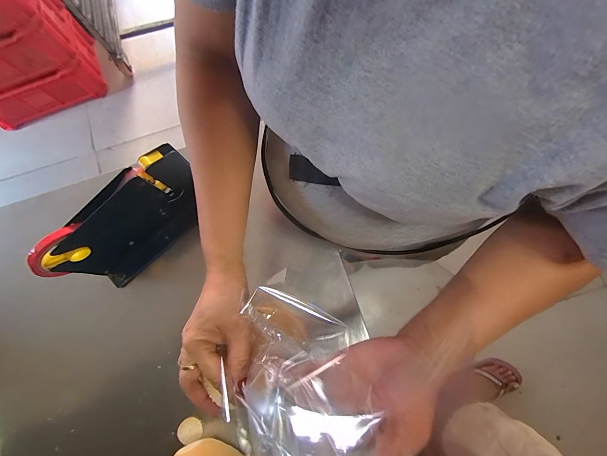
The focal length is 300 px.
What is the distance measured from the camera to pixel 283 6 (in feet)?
0.563

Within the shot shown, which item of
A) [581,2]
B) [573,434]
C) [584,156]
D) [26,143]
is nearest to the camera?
[581,2]

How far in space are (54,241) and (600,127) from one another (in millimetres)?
476

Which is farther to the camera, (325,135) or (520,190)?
(325,135)

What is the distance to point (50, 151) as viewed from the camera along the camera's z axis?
126.4 cm

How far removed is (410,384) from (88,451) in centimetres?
47.8

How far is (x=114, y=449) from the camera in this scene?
42.6cm

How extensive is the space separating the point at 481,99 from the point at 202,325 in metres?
0.269

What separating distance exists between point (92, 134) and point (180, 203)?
1.145m

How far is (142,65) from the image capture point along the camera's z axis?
52.42 inches

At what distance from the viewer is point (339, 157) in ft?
0.723

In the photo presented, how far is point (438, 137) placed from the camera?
0.579 feet

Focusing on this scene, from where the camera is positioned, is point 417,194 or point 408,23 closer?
point 408,23

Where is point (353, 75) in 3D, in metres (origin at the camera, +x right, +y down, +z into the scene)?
(0.030, -0.091, 0.178)

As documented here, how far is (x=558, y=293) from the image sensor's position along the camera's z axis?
0.258 m

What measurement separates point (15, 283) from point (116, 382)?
0.710 feet

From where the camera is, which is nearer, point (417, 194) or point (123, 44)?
point (417, 194)

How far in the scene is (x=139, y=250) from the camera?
1.543 feet

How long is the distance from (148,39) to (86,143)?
1.773ft

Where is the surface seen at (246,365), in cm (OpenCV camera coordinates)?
(-5.3, 12.7, 27.6)

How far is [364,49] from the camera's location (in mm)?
167

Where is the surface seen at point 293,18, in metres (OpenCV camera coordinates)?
(-0.006, -0.120, 0.172)

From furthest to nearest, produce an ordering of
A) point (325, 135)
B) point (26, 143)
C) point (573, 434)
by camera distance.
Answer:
point (26, 143) → point (573, 434) → point (325, 135)
